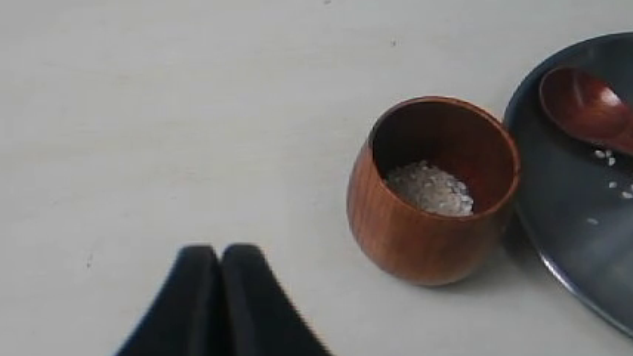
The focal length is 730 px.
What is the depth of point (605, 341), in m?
0.359
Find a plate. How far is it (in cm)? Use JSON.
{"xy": [613, 247], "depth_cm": 38.4}
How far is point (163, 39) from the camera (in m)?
0.482
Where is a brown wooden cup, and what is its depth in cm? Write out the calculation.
Pixel: (428, 250)
Edges: (392, 274), (471, 104)
Apparent size = sqrt((471 - 392)^2 + (274 - 104)^2) = 187 px
Physical size: about 9.1 cm
Depth = focal length * physical size / apparent size = 730 * 9.1 / 187 = 35.5 cm
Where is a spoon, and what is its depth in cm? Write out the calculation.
Pixel: (579, 99)
Edges: (597, 145), (632, 109)
Apparent size = sqrt((632 - 597)^2 + (145 - 109)^2) = 50 px
Physical size: about 3.0 cm
Depth = focal length * physical size / apparent size = 730 * 3.0 / 50 = 43.8 cm
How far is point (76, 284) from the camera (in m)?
0.386
